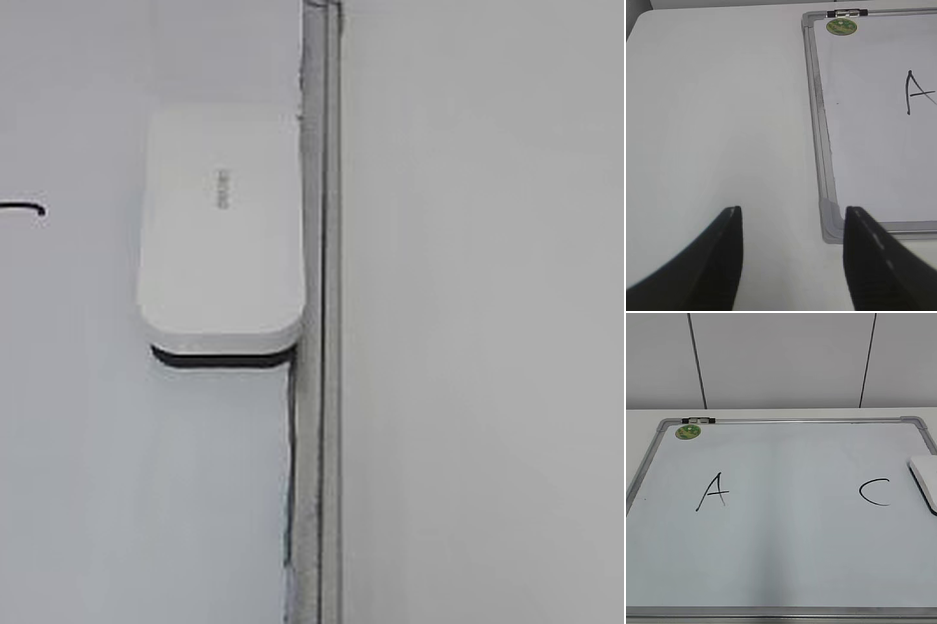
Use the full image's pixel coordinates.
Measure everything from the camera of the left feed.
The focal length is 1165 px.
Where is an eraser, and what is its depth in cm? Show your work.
Location: (222, 227)
Opposite edges: (141, 233), (305, 233)
Size in pixels = 305 - 141 = 164 px
Real size ≈ 6.3 cm
Distance = focal length × real size / size in pixels = 1165 × 6.3 / 164 = 44.8 cm
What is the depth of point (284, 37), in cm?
56.2
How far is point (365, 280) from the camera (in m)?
0.474
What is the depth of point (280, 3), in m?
0.578
